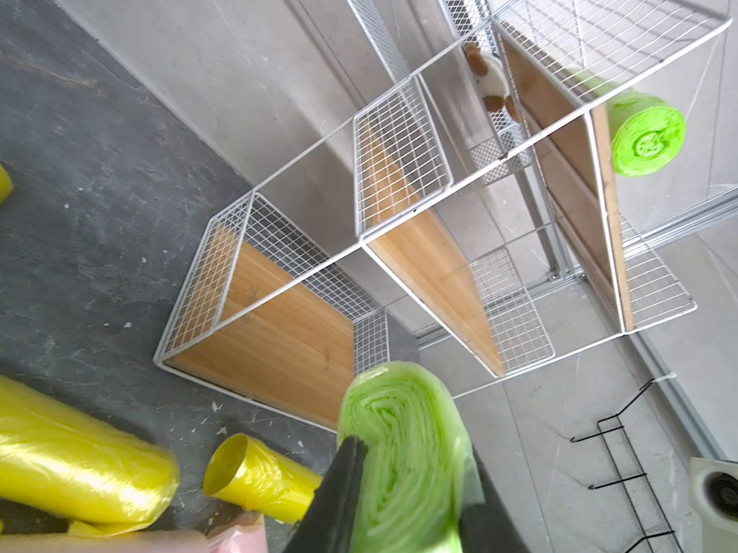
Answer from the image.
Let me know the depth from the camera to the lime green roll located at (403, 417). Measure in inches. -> 3.6
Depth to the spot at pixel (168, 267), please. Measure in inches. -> 15.7
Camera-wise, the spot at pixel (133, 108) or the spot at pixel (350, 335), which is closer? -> spot at pixel (133, 108)
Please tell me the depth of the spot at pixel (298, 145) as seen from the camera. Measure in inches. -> 22.4
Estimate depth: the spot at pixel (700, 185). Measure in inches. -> 24.4
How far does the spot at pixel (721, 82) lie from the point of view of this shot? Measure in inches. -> 19.1
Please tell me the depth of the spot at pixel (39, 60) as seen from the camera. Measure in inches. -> 14.7
